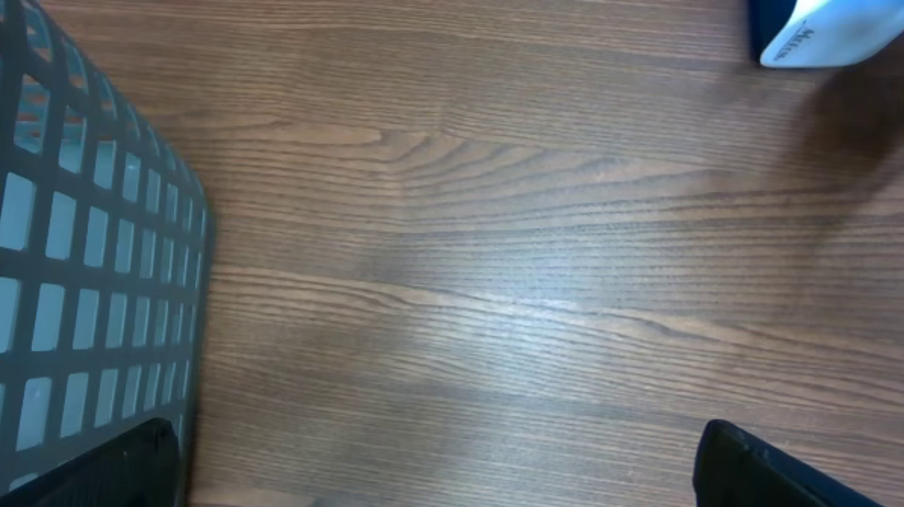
in-plane offset from the gripper axis to the white barcode scanner at pixel x=809, y=32 = Right by 27.6 centimetres / up by 7.4 centimetres
range to the white barcode scanner at pixel x=809, y=32 = 35.3 centimetres
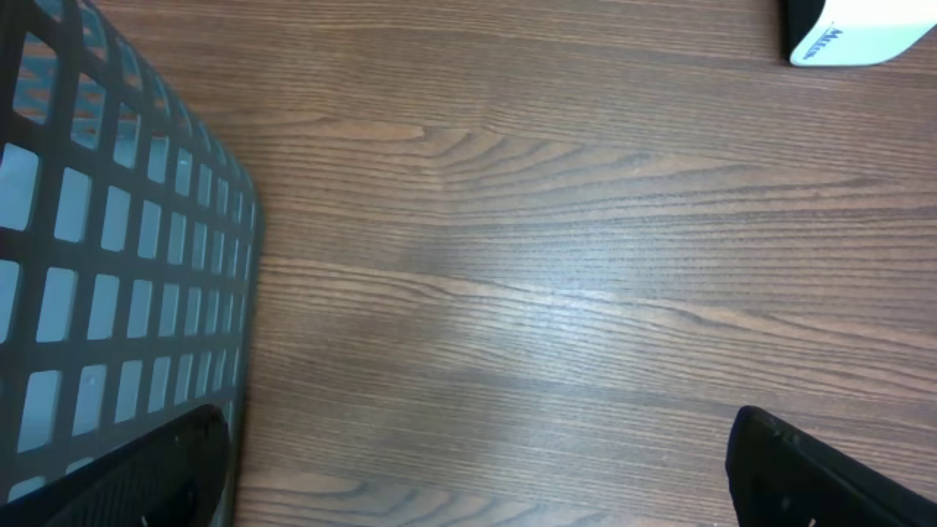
in-plane offset from the gripper axis to the white barcode scanner at pixel x=844, y=31 = Right by 28.0 centimetres / up by 7.4 centimetres
range to the white barcode scanner at pixel x=844, y=31 = 35.3 centimetres
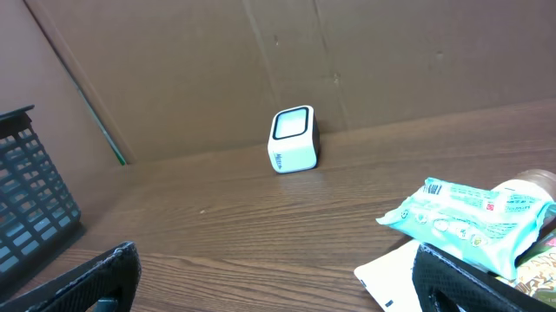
range to the white barcode scanner at pixel x=294, y=139 = 52.9 centimetres
